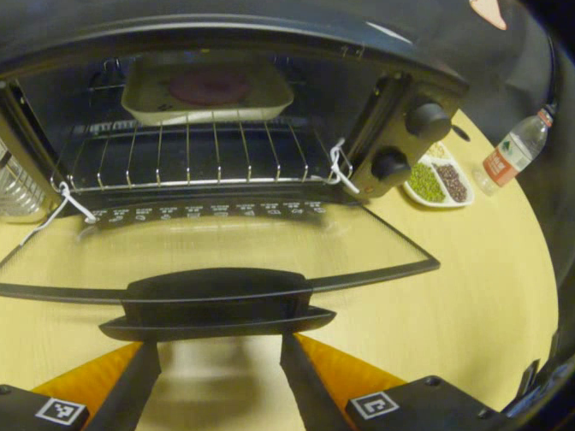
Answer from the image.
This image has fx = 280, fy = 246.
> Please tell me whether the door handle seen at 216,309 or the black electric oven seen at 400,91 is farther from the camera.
The black electric oven, by depth.
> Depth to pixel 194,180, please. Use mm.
Pixel 194,180 sits about 222 millimeters away.
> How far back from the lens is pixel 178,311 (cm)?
Somewhere near 10.1 centimeters.
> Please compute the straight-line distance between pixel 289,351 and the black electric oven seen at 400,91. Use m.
Straight line: 0.198 meters.
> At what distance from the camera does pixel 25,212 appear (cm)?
About 17.6 centimeters.
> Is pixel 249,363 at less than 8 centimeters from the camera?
no
